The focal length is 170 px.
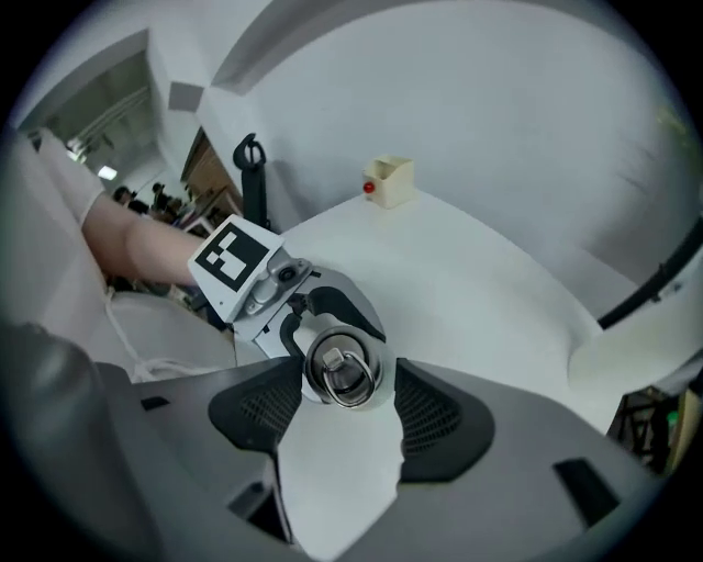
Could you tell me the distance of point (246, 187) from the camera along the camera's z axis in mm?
691

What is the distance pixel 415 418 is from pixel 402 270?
0.262 meters

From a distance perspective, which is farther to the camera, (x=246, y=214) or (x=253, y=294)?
(x=246, y=214)

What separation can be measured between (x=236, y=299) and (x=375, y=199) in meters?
0.440

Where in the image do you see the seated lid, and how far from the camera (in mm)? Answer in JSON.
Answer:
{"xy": [342, 364], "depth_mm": 94}

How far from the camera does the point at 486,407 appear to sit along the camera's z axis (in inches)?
1.42

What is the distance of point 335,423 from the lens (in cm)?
18.5

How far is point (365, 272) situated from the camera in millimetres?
324

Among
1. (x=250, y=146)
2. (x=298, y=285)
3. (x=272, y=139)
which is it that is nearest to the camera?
(x=298, y=285)

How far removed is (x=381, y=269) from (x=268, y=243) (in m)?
0.220

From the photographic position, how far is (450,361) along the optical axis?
196 millimetres

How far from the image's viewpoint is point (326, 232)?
437 mm

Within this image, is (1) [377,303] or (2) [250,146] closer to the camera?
(1) [377,303]

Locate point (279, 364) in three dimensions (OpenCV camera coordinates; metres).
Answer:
(-0.039, 0.047, 0.079)

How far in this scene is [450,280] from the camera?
266 mm

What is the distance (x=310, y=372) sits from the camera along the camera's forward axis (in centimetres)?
10.2

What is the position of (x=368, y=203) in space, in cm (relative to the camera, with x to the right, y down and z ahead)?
(5.0, -22.5, 47.4)

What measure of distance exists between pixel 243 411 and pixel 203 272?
0.425ft
